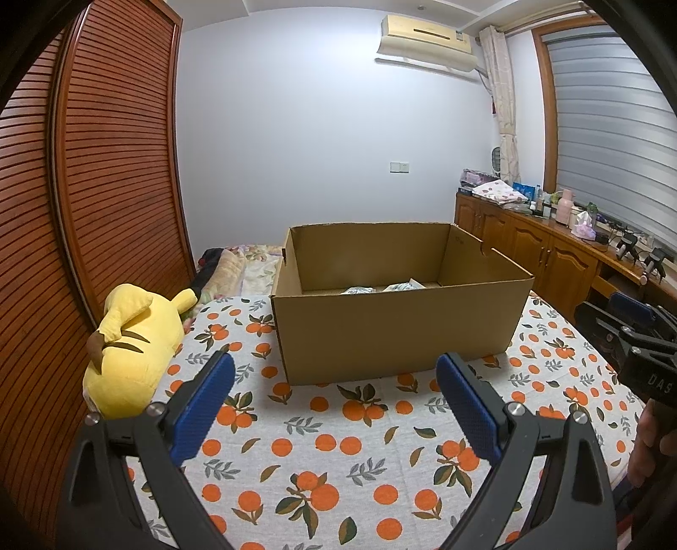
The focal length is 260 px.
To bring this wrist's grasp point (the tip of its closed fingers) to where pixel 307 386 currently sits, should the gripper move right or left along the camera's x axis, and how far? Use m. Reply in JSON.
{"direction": "left", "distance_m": 0.033}

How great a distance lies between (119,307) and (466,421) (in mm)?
648

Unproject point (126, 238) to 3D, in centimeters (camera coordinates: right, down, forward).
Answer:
(-70.5, -14.5, 65.5)

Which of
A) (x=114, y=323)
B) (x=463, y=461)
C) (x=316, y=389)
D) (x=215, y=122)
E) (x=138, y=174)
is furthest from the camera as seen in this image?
(x=215, y=122)

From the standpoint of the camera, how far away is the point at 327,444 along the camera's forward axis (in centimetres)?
21.5

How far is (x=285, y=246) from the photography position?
349 millimetres

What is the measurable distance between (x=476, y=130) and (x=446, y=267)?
7.377ft

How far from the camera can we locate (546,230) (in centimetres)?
115.0

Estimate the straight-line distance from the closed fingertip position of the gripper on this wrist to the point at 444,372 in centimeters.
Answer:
5.6

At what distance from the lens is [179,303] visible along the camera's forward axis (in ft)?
2.17

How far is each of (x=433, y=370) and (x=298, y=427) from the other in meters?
0.17

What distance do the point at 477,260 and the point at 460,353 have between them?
0.16 meters

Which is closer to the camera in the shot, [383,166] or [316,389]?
[316,389]

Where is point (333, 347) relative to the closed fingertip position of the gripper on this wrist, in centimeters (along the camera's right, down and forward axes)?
(-0.3, 3.2, 12.8)

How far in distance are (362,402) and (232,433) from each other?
0.14 meters

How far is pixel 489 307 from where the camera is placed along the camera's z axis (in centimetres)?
25.9

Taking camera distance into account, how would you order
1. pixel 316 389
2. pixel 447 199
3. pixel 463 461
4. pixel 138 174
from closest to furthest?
pixel 463 461 → pixel 316 389 → pixel 138 174 → pixel 447 199

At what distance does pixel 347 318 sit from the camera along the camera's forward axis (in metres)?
0.24

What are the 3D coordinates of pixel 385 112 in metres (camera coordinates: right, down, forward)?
(0.396, -1.371, 1.771)

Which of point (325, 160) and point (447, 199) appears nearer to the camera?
point (325, 160)

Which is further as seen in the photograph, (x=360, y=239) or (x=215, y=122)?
(x=215, y=122)

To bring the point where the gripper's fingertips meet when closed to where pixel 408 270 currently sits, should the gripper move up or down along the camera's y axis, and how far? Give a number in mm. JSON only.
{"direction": "up", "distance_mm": 55}

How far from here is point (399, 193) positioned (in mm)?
2107

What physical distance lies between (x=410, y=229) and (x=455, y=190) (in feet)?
6.82

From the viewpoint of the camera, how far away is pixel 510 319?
10.82 inches

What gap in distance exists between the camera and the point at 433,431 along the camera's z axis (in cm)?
21.8

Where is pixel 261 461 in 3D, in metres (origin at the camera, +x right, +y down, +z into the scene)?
(-0.070, 0.168, 0.194)
